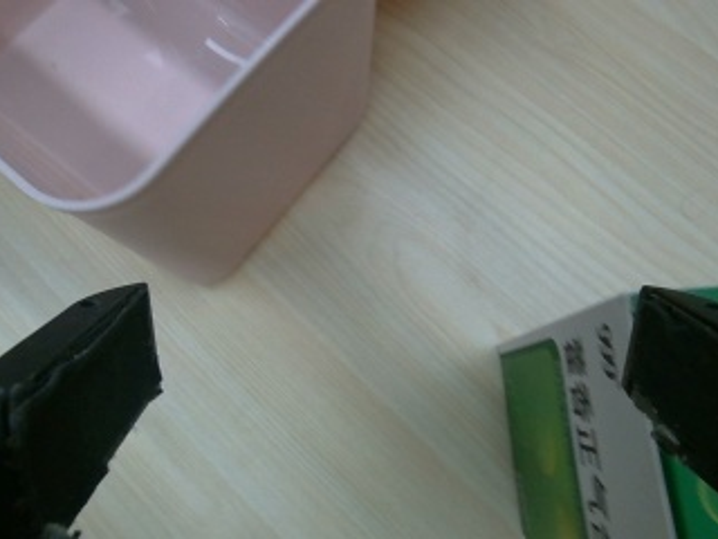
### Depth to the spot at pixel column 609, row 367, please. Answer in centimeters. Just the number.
13.8

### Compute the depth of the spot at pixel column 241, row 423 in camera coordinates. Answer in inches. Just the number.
9.6

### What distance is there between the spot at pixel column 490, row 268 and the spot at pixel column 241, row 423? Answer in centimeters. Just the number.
15.4

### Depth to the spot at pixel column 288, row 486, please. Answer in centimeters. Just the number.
23.7

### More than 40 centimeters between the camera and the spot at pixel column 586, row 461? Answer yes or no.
no

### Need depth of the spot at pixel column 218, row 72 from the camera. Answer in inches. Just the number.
11.5

